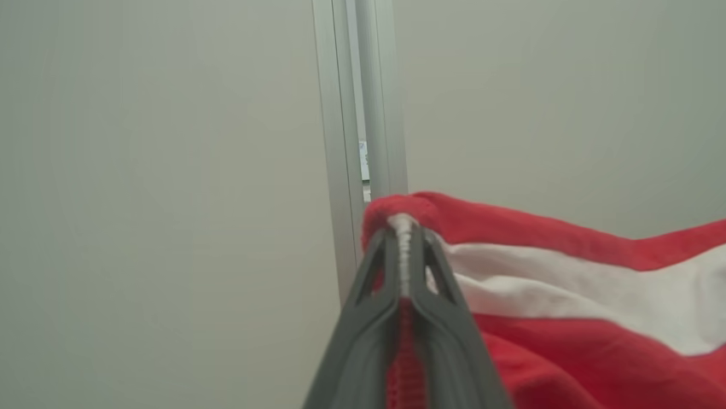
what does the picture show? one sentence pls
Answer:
A gripper is holding up a striped piece of fabric in front of plain pale panels with a narrow gap between metal strips.
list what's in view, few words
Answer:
gripper jaws, striped cloth, pale panels, metal frame strips
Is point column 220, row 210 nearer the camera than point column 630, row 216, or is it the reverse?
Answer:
Point column 220, row 210.
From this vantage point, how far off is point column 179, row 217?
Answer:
Close to 0.354 m.
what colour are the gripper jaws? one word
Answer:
grey
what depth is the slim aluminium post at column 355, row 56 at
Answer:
That's 0.382 m.
